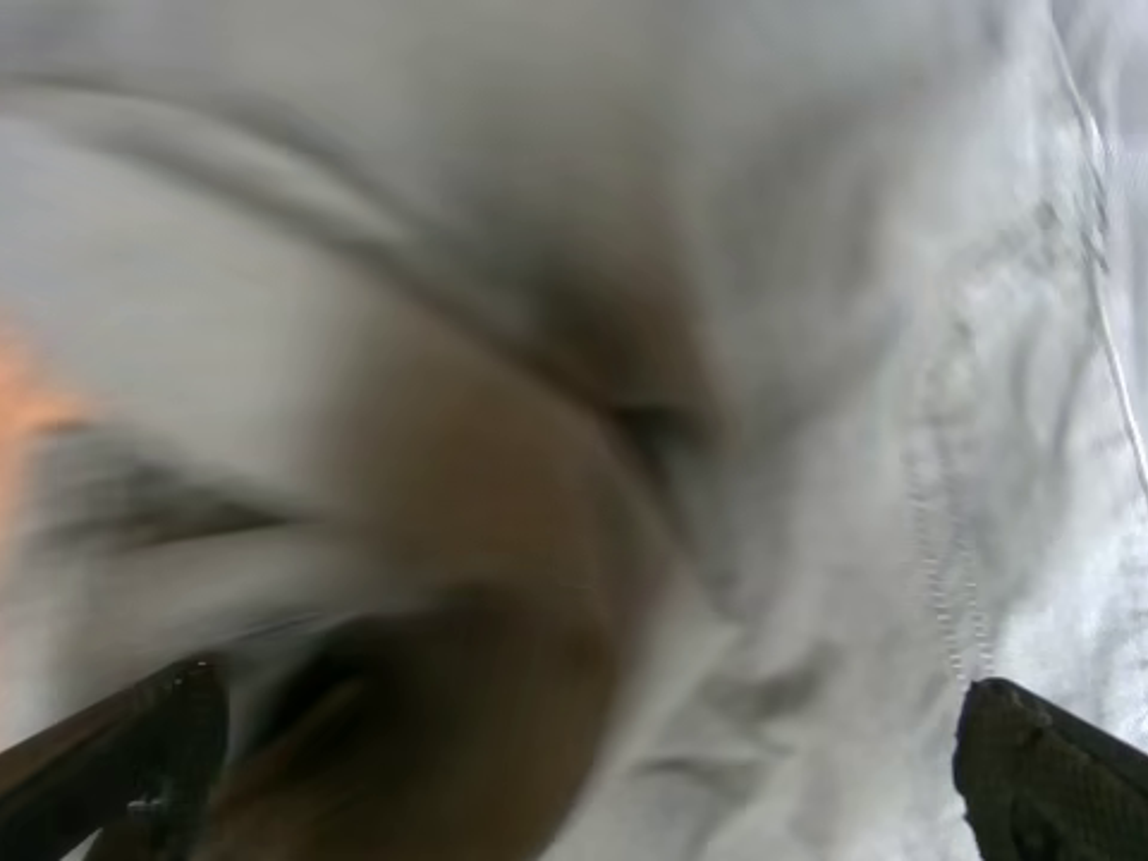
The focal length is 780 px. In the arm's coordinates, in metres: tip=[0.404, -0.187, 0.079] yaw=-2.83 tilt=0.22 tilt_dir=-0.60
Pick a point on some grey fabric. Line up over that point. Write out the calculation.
Grey fabric: pixel (788, 321)
Where the gripper would land: (640, 489)
Offset right in the image: about 0.029 m
Offset up in the image: about 0.037 m
Image right, in the arm's axes = (cos(yaw), sin(yaw)) = (cos(-2.83), sin(-2.83)) = (-0.952, -0.307)
Image up, in the arm's axes = (-sin(yaw), cos(yaw)) = (0.307, -0.952)
Move = offset right * image right + offset up * image up = 0.029 * (-0.952, -0.307) + 0.037 * (0.307, -0.952) = (-0.016, -0.044) m
Target = tip + move = (0.404, -0.187) + (-0.016, -0.044) = (0.388, -0.231) m
Distance to move = sqrt((-0.016)^2 + (-0.044)^2) = 0.047 m
Lined up to begin with (within 0.02 m)? 0.047 >= 0.02, so no
